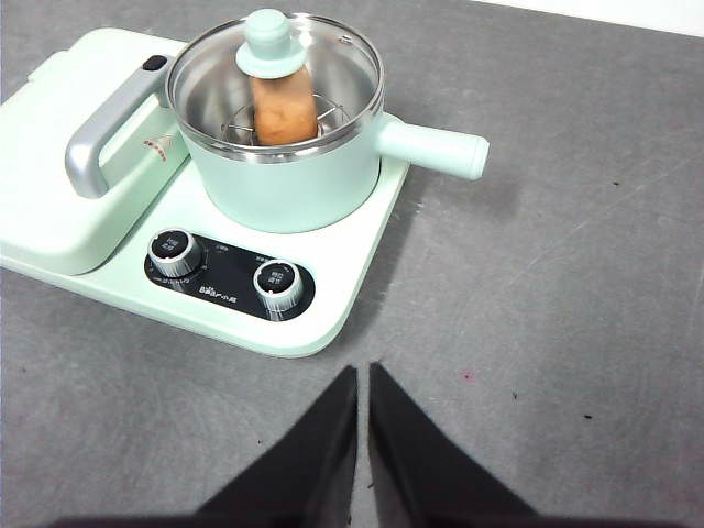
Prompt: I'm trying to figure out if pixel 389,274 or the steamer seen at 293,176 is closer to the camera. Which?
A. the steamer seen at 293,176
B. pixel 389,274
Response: A

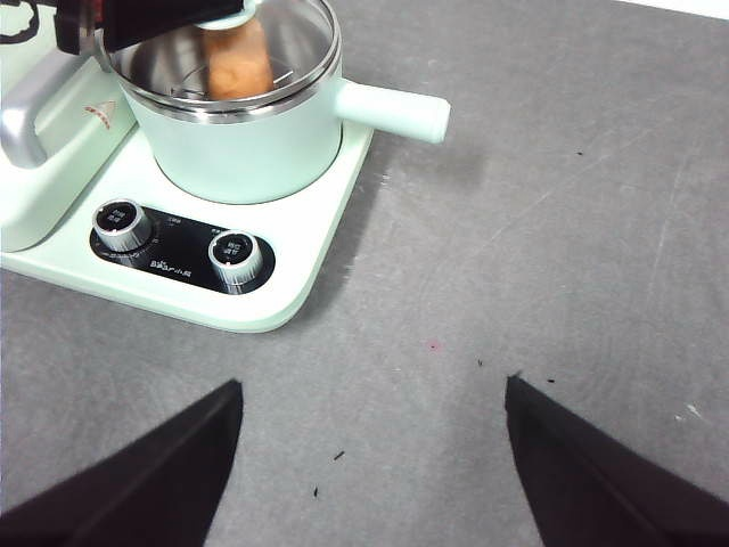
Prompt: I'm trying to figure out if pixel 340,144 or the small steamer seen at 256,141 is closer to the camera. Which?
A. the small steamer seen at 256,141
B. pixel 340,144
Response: A

